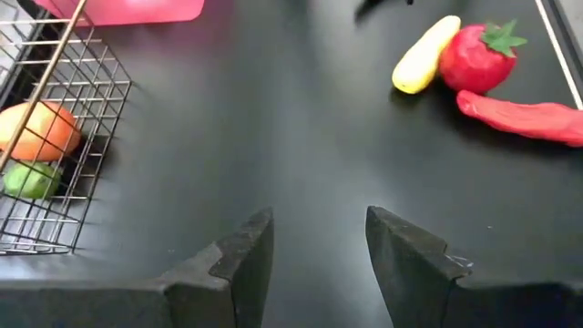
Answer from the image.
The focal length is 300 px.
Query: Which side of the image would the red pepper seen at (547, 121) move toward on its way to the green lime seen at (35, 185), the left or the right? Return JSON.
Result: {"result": "left"}
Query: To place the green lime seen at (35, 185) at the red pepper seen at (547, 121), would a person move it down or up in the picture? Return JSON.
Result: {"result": "up"}
